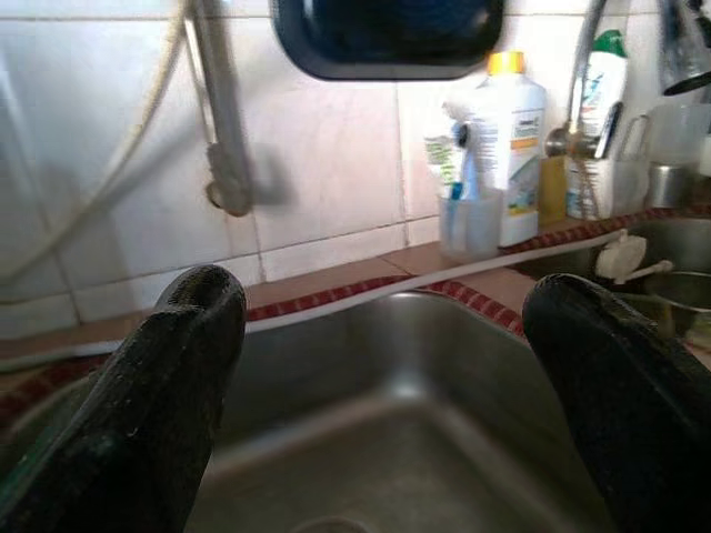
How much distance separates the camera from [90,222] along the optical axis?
42.1 centimetres

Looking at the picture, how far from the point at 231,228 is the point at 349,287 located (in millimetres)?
143

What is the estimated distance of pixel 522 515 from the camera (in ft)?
1.242

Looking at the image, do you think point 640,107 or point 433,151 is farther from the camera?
point 640,107

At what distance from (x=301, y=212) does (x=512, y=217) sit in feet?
0.847

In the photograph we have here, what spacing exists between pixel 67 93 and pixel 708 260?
84.1cm

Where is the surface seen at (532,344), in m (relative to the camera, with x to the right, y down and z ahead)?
(0.039, 0.018, 0.100)

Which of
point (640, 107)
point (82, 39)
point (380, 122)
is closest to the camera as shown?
point (82, 39)

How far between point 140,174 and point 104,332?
0.156 m

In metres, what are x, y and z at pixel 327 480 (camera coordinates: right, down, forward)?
(-0.030, 0.212, 0.437)

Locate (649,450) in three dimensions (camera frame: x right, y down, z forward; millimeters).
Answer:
(43, 27, 64)

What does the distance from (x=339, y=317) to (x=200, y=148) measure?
22.1 cm

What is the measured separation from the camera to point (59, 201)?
1.333ft

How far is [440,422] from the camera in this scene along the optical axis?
483 millimetres

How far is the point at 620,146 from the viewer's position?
0.700m

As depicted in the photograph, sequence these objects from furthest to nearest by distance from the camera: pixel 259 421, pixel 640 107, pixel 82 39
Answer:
pixel 640 107
pixel 259 421
pixel 82 39

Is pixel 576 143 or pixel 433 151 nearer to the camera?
pixel 433 151

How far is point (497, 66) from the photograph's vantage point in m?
0.520

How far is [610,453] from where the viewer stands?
0.073 meters

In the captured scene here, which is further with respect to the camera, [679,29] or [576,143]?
[576,143]

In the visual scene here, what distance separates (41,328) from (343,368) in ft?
0.990

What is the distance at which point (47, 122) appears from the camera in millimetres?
387

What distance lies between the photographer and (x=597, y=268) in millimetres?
623
